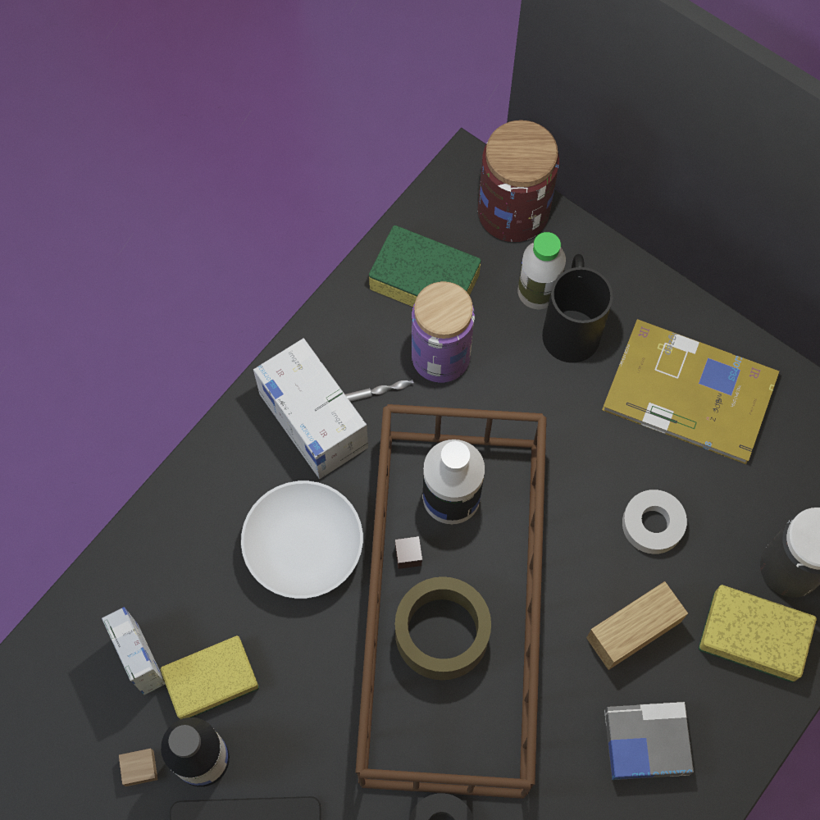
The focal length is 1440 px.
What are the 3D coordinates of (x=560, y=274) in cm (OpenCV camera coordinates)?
(17.3, -15.6, 165.5)

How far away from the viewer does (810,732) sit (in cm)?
214.2

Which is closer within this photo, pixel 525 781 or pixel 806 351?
pixel 525 781

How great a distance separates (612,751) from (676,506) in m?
0.28

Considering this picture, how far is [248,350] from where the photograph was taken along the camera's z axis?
2.36 meters

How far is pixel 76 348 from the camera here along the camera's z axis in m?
2.36

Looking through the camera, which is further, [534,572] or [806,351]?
[806,351]

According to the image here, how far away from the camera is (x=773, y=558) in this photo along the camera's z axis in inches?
60.87

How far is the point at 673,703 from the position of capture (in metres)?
1.53

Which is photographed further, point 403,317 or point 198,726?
point 403,317

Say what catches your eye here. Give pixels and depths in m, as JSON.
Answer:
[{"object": "bottle", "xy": [540, 270], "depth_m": 1.639}]

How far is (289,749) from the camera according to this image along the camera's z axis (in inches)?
60.47

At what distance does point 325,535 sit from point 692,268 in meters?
0.69

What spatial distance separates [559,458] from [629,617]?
211 mm

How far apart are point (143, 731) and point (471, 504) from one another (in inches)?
16.91

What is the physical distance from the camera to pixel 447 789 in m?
1.51

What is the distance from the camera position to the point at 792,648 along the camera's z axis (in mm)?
1543

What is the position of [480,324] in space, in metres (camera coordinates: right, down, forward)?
(0.085, -0.102, 1.717)
